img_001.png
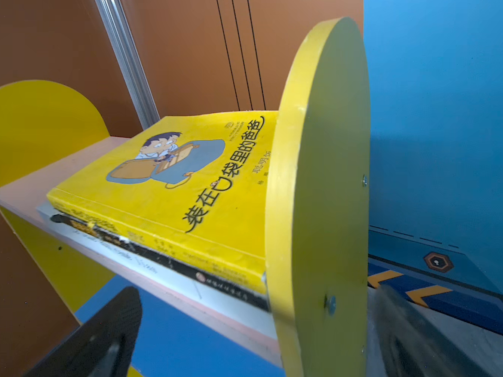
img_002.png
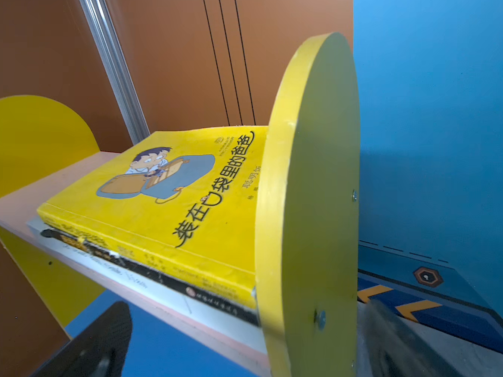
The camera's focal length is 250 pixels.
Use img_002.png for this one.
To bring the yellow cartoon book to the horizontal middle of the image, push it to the right.
